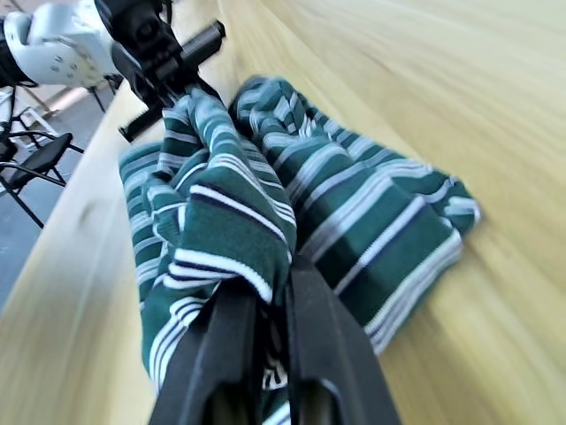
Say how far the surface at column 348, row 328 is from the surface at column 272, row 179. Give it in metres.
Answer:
0.07 m
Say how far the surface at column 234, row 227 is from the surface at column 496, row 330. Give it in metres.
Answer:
0.10 m
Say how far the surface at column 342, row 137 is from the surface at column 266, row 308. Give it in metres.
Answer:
0.14 m
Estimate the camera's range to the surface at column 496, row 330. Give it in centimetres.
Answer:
10 cm
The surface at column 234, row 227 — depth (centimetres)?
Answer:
7 cm
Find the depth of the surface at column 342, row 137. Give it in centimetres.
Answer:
18 cm
